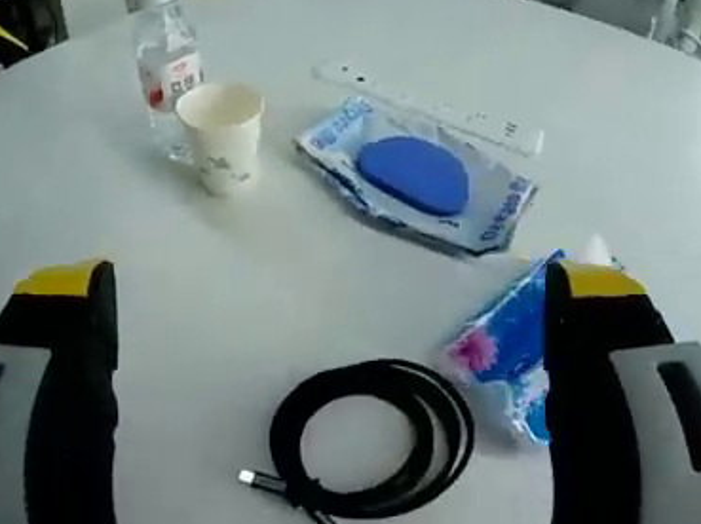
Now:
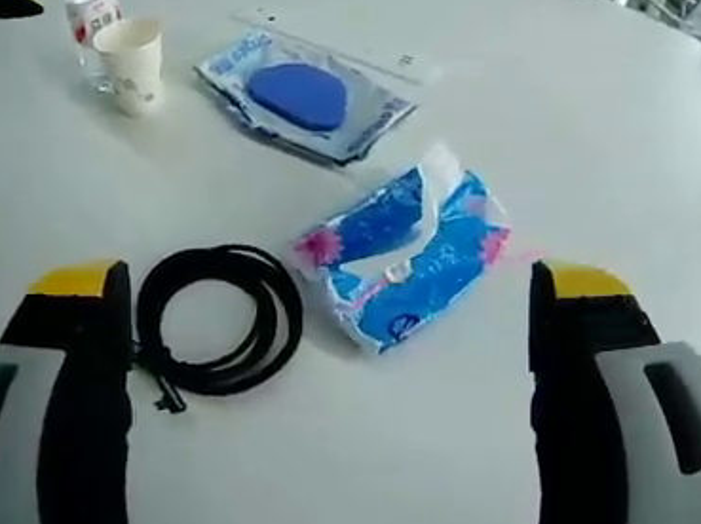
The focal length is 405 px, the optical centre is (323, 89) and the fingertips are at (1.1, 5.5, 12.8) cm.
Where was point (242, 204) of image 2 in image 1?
[372, 305]
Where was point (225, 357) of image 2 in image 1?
[382, 483]
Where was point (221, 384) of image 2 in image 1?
[377, 507]
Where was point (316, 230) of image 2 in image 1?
[465, 332]
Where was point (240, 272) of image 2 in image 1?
[388, 385]
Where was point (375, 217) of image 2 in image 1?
[522, 312]
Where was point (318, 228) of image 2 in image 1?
[466, 330]
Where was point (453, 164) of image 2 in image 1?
[605, 255]
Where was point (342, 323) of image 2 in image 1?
[519, 434]
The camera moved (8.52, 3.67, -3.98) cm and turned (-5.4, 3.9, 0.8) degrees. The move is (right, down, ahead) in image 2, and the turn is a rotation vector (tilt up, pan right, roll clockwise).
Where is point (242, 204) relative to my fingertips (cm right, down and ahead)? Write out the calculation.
Same point in image 1: (372, 305)
Lens distortion: too large to triangulate
Depth ≈ 31.0 cm
Right of the camera ≈ -6.5 cm
Down from the camera ≈ 9.2 cm
Offset = (right, down, depth) - fingertips = (-6.5, 9.2, 31.0) - (1.1, 5.5, 12.8) = (-7.6, 3.7, 18.2) cm
Between the fingers? no
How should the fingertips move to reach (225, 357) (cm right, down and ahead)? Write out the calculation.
Same point in image 1: (382, 483)
Lens distortion: too large to triangulate
Depth ≈ 20.1 cm
Right of the camera ≈ -6.0 cm
Down from the camera ≈ 16.3 cm
Offset = (right, down, depth) - fingertips = (-6.0, 16.3, 20.1) - (1.1, 5.5, 12.8) = (-7.1, 10.8, 7.3) cm
Between the fingers? no
